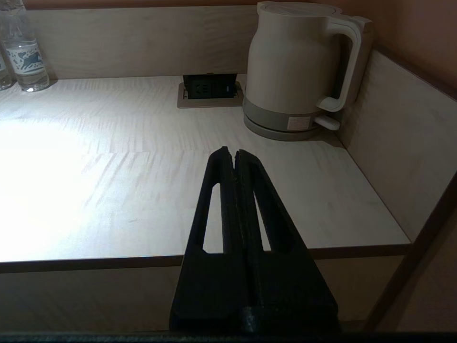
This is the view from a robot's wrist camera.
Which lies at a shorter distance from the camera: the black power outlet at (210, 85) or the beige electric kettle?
The beige electric kettle.
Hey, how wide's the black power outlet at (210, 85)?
Approx. 0.052 metres.
